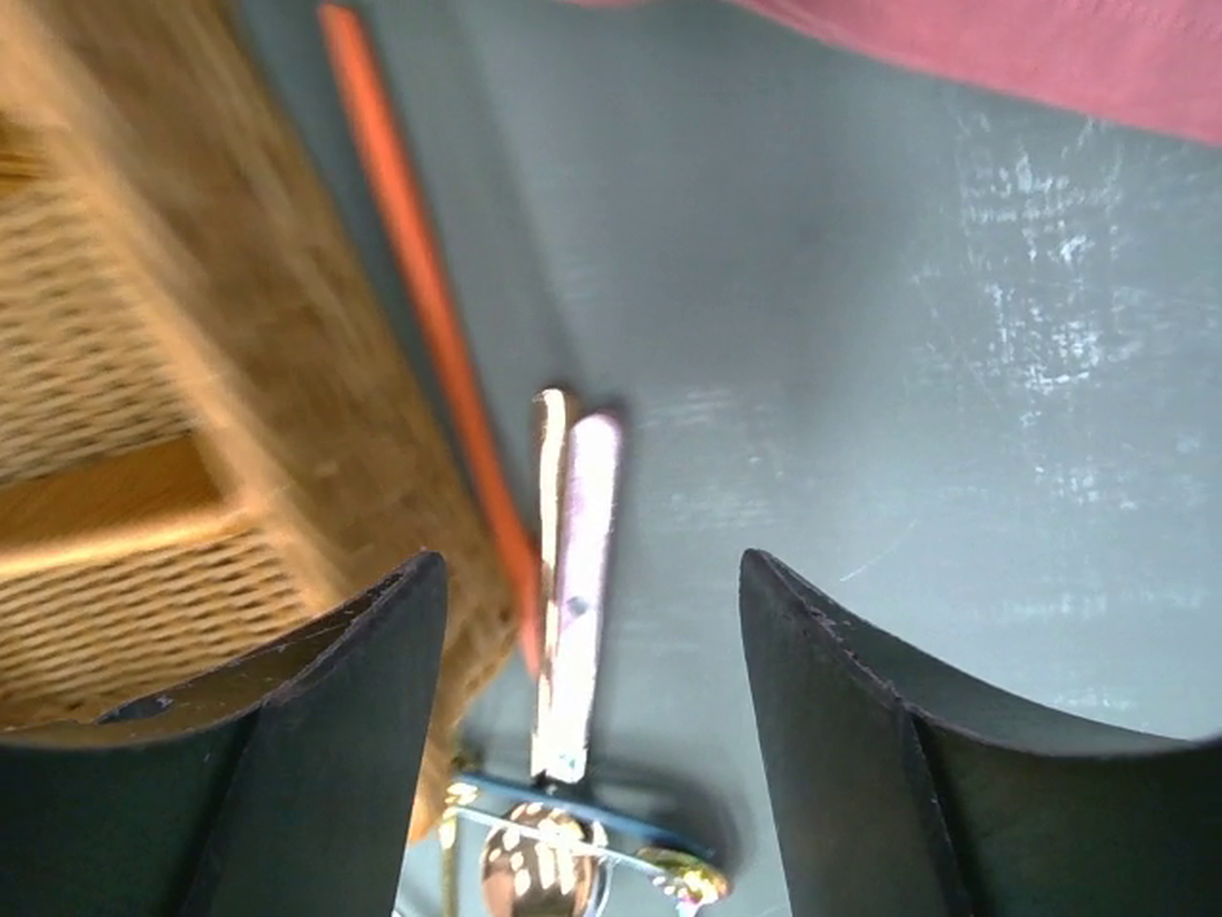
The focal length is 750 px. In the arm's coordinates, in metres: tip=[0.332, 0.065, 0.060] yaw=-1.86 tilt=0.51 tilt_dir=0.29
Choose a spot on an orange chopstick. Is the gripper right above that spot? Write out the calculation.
Orange chopstick: pixel (354, 65)
Spot straight below the gripper: (652, 462)
Gap right in the picture ≈ -0.070 m
Gap up in the picture ≈ 0.091 m
Picture right, in the arm's axes = (cos(yaw), sin(yaw)) = (cos(-1.86), sin(-1.86)) = (-0.285, -0.958)
Picture up, in the arm's axes = (-sin(yaw), cos(yaw)) = (0.958, -0.285)
Move = gap right · picture right + gap up · picture up = -0.070 · (-0.285, -0.958) + 0.091 · (0.958, -0.285) = (0.107, 0.041) m
New position = tip + move = (0.332, 0.065) + (0.107, 0.041) = (0.439, 0.106) m
Distance to move = √(0.107² + 0.041²) = 0.115 m
Lined up (within 0.02 m)? 0.115 ≥ 0.02, so no
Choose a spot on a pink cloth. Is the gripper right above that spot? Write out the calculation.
Pink cloth: pixel (1131, 62)
Spot straight below the gripper: (652, 462)
Gap right in the picture ≈ 0.081 m
Gap up in the picture ≈ 0.091 m
Picture right, in the arm's axes = (cos(yaw), sin(yaw)) = (cos(-1.86), sin(-1.86)) = (-0.285, -0.958)
Picture up, in the arm's axes = (-sin(yaw), cos(yaw)) = (0.958, -0.285)
Move = gap right · picture right + gap up · picture up = 0.081 · (-0.285, -0.958) + 0.091 · (0.958, -0.285) = (0.064, -0.104) m
New position = tip + move = (0.332, 0.065) + (0.064, -0.104) = (0.396, -0.039) m
Distance to move = √(0.064² + (-0.104)²) = 0.122 m
Lined up (within 0.02 m)? 0.122 ≥ 0.02, so no
